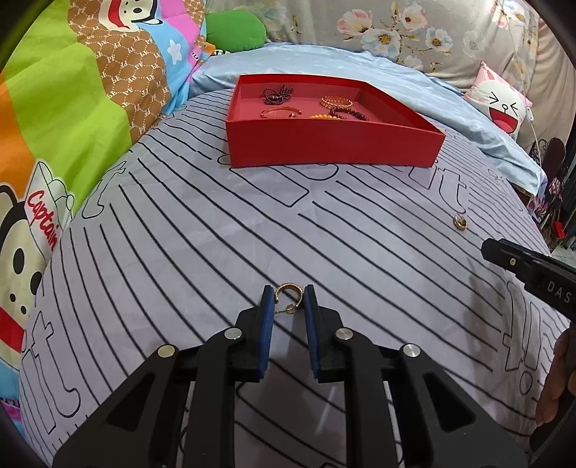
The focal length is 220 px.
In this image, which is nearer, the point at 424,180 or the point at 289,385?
the point at 289,385

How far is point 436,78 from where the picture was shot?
2.649 ft

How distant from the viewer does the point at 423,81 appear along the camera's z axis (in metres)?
0.68

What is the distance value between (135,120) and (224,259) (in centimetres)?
28.2

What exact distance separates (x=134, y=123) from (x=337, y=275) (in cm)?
34.1

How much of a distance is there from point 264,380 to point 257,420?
0.02 m

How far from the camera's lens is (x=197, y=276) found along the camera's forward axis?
133 millimetres

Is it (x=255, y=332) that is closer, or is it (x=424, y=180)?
(x=255, y=332)

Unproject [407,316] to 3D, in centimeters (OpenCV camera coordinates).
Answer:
(7.8, 5.3, 12.1)

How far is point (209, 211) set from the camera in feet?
0.55

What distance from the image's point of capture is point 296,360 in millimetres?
105

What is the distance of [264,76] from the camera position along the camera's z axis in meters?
0.32

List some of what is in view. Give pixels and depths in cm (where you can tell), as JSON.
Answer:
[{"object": "red tray", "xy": [324, 149], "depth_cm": 19.7}, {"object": "gold hoop earring", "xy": [287, 297]}, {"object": "colourful cartoon blanket", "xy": [54, 125]}]

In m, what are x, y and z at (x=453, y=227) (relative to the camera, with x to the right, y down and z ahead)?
(0.162, -0.006, 0.172)

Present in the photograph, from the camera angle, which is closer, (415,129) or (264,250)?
(264,250)

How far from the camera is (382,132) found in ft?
0.61

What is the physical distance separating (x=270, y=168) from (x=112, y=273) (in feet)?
0.54

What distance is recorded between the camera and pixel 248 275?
0.447 ft
